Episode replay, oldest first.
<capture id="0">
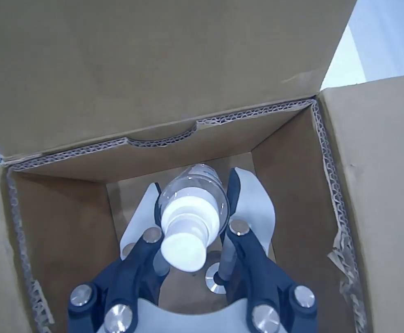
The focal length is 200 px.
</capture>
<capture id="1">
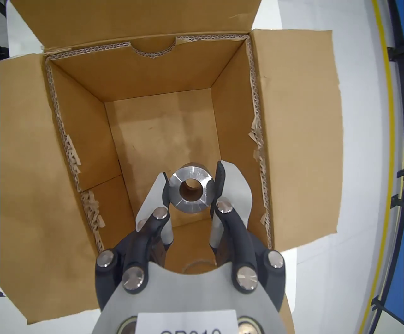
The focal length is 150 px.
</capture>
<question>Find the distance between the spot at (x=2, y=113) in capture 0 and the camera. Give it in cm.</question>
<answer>Around 10.2 centimetres</answer>
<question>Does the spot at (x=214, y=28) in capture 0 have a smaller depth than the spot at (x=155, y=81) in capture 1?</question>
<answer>Yes</answer>
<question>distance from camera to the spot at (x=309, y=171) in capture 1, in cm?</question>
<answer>Around 22.0 centimetres</answer>
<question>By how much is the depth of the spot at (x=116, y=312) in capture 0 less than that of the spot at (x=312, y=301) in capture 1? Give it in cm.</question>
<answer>134.8 centimetres</answer>
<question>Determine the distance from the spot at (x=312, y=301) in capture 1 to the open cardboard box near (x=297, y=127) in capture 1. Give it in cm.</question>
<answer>Around 204.6 centimetres</answer>
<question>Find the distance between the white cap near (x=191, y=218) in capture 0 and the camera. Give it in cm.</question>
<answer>Around 8.2 centimetres</answer>
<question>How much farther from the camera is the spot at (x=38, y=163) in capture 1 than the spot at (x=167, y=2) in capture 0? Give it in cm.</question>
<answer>7.2 centimetres</answer>
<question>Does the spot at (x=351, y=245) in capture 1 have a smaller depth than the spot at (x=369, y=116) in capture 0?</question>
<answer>No</answer>
